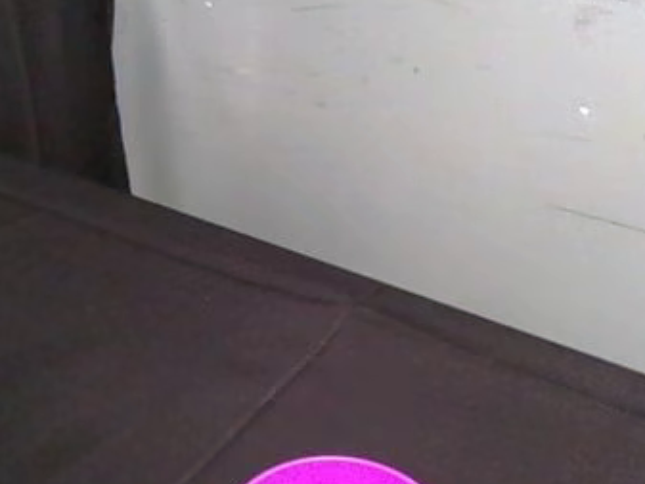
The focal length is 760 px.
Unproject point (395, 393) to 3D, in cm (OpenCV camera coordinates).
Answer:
(3.9, 8.0, 39.5)

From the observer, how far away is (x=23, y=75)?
0.81m

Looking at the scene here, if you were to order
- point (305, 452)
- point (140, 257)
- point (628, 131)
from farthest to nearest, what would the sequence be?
point (628, 131) → point (140, 257) → point (305, 452)

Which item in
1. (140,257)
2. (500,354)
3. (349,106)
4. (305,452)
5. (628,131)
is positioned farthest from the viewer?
(349,106)

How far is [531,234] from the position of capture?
2.322 feet

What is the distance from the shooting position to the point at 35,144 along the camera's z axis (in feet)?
2.75

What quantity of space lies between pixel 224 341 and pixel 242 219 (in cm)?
49.8

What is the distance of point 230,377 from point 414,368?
101 millimetres

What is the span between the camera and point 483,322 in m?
0.45

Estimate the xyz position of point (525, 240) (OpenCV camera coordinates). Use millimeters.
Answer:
(189, 0, 715)

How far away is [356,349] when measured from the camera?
42.6 centimetres

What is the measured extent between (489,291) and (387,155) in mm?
169

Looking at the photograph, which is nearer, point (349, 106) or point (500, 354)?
point (500, 354)

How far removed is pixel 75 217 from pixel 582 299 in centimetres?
45.4

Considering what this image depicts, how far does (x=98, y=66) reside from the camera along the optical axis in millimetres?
780

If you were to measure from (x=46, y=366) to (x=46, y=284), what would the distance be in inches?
3.33

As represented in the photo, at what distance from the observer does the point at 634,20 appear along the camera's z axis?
592 mm

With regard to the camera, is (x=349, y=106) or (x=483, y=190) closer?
(x=483, y=190)

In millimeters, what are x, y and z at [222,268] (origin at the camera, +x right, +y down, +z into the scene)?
(-66, 18, 498)

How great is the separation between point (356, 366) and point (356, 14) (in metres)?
0.41

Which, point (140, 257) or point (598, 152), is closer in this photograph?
point (140, 257)

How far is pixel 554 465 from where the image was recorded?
352 mm

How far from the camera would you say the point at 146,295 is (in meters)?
0.47
